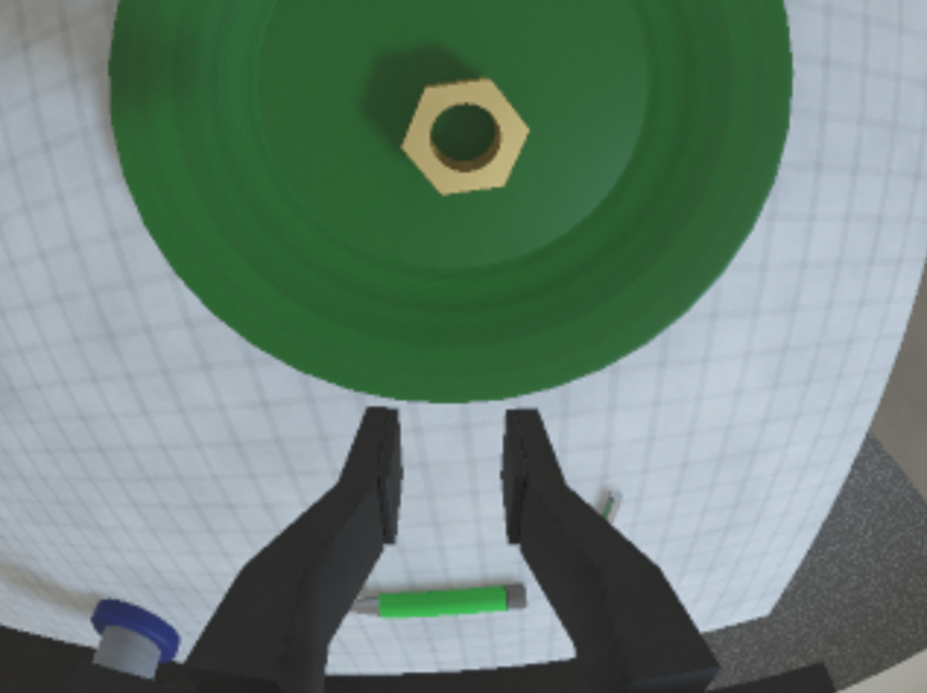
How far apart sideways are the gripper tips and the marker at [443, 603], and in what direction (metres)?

0.010m left

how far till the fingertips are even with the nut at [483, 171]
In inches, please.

4.1in

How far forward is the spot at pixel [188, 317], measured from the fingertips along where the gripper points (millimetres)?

127mm

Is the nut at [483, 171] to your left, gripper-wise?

No

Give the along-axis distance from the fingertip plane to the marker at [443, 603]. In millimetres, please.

128mm

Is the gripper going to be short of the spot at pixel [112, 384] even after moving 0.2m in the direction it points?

No

